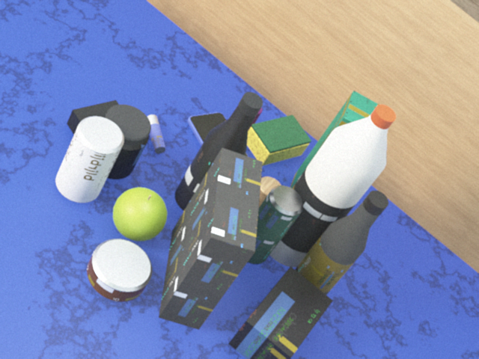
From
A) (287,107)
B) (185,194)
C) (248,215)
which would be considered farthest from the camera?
(287,107)

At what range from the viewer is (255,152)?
1.649 meters

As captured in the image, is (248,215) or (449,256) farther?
(449,256)

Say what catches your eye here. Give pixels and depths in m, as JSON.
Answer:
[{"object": "bottle", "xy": [341, 244], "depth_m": 1.399}, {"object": "box", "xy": [281, 319], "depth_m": 1.384}]

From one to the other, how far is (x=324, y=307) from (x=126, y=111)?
39.8 cm

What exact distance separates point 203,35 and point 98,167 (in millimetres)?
706

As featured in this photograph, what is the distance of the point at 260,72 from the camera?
2001 millimetres

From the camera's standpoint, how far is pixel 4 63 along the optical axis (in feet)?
5.127

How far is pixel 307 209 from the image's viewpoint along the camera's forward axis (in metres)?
1.448

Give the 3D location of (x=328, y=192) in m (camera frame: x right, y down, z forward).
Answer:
(0.123, 0.018, 1.412)

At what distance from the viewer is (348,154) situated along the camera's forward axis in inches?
53.88

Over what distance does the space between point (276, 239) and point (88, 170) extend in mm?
288

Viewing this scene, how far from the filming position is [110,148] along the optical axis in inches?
54.13

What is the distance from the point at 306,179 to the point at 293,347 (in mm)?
240

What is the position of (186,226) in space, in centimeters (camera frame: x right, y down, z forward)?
(-7.3, 6.6, 140.2)

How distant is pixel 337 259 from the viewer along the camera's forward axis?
1.414 meters

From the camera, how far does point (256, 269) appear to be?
4.948 feet

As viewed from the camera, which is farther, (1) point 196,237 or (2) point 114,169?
(2) point 114,169
